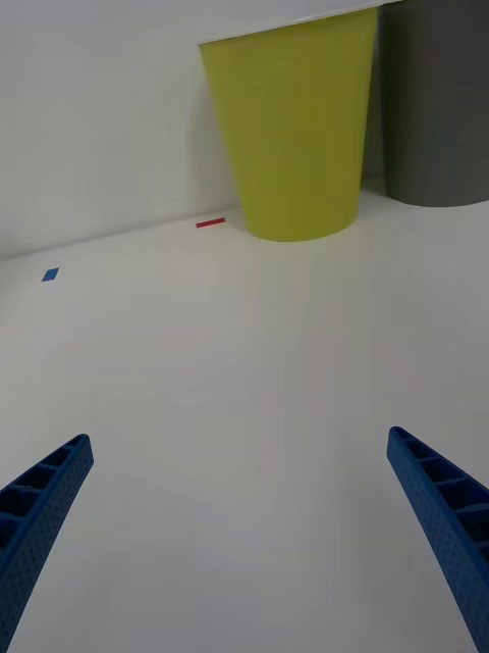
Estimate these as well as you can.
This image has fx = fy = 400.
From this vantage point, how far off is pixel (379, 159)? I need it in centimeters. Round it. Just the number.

63

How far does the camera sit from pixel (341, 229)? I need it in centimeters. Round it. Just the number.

53

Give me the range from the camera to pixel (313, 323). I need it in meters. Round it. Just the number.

0.38

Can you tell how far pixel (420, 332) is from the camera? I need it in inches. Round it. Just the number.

14

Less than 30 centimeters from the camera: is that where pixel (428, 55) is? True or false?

false

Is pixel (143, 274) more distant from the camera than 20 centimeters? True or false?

true

